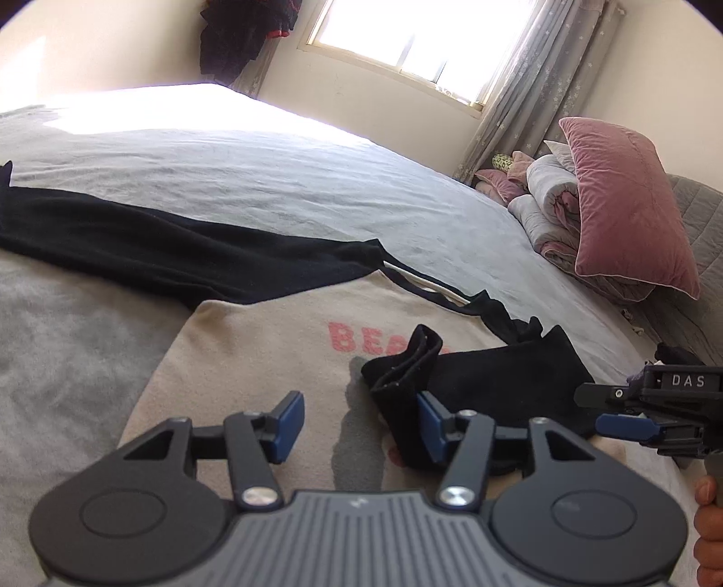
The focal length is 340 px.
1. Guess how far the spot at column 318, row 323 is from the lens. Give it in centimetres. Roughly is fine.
24
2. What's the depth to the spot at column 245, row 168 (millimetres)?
462
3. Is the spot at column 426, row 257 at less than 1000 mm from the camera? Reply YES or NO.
YES.
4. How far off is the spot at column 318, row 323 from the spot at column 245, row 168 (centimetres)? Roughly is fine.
35
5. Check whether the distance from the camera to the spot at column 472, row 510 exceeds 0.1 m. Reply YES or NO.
NO.
